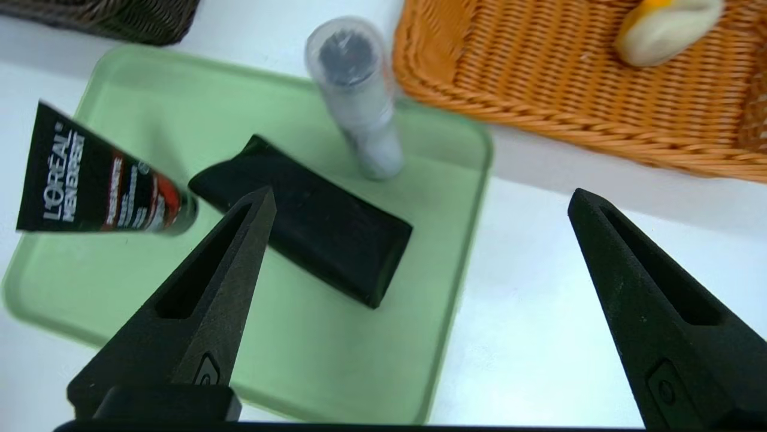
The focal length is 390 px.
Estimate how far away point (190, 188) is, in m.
0.307
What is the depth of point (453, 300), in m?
0.305
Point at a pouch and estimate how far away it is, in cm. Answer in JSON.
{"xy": [311, 222], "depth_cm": 29.3}
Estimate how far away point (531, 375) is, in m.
0.290
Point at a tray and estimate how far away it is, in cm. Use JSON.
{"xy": [335, 354], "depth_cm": 30.6}
